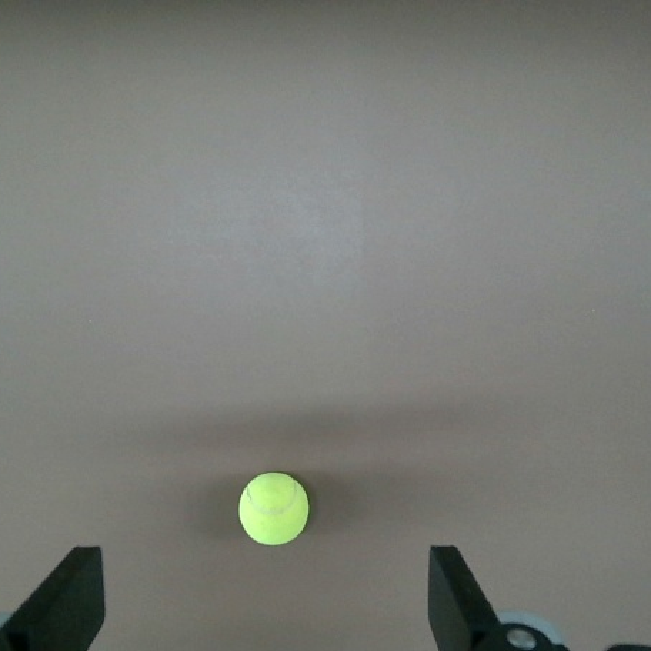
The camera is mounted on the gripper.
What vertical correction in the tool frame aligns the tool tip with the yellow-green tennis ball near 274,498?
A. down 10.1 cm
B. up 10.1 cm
A.
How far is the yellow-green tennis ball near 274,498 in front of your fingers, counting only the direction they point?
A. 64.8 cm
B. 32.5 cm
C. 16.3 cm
B.
